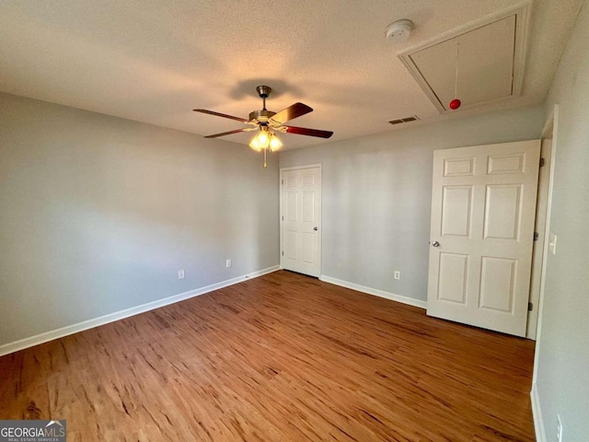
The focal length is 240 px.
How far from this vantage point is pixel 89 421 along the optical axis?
1.60m

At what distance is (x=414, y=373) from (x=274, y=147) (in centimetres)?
225

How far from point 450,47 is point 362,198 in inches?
93.0

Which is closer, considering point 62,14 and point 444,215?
point 62,14

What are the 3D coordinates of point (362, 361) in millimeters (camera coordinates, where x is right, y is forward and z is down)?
(614, 2207, 1275)

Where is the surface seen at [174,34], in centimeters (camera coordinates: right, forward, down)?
(-69, 141, -108)

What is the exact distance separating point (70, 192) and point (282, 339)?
2.71m

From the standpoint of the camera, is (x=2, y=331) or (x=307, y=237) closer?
(x=2, y=331)

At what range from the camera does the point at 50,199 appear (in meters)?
2.44

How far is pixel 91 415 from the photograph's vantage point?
1642mm

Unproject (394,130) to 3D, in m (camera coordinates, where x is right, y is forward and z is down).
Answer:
(1.36, 3.32, -1.24)

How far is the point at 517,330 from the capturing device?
254 centimetres

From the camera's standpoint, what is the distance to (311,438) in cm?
149

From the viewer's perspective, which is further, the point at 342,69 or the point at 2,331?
the point at 2,331

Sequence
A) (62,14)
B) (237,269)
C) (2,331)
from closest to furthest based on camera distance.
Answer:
1. (62,14)
2. (2,331)
3. (237,269)

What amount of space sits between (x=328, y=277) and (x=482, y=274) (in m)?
2.21

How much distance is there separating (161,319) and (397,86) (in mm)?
3537

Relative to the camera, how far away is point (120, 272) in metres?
2.94

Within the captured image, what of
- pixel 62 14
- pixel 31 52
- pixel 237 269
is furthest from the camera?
pixel 237 269

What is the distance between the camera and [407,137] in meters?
3.24

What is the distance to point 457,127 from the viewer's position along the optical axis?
2855 mm

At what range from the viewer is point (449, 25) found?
1.32 m

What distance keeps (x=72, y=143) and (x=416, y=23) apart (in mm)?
3246
